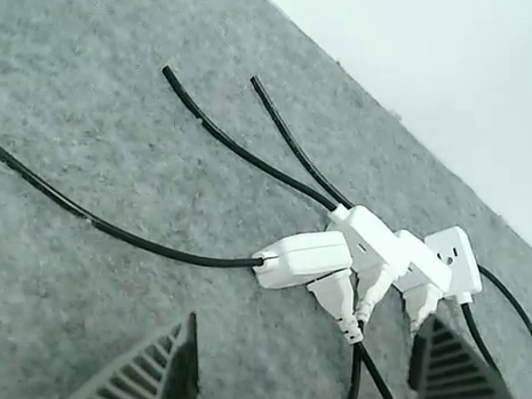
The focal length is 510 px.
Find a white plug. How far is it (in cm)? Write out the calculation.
Pixel: (449, 244)
Edges: (443, 231), (470, 301)
Apparent size = sqrt((470 - 443)**2 + (301 - 231)**2) = 75 px
Physical size ~ 5.5 cm
Depth = focal length * physical size / apparent size = 510 * 5.5 / 75 = 37.4 cm
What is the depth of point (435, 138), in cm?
49.6
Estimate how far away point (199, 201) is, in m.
0.262
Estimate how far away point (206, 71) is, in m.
0.317
